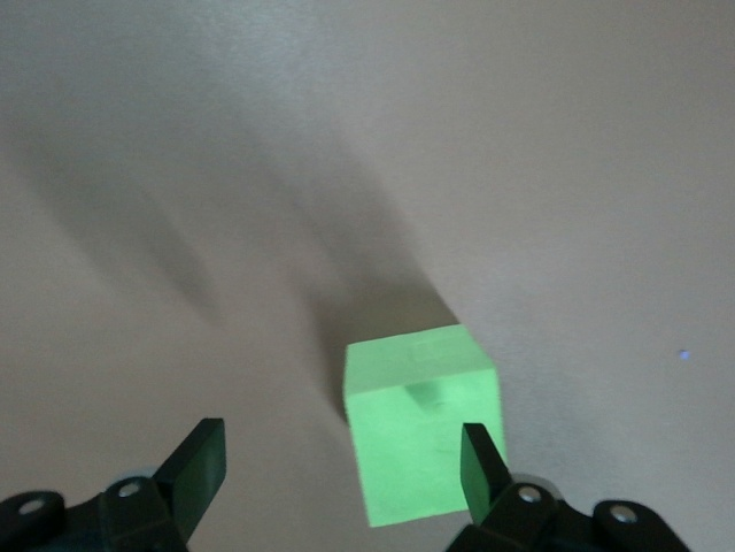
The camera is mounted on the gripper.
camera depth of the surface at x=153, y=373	23.4 cm
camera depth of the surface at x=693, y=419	24.2 cm
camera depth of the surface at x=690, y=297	22.9 cm
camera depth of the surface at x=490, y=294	22.8 cm
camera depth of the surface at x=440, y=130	21.2 cm
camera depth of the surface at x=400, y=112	21.0 cm
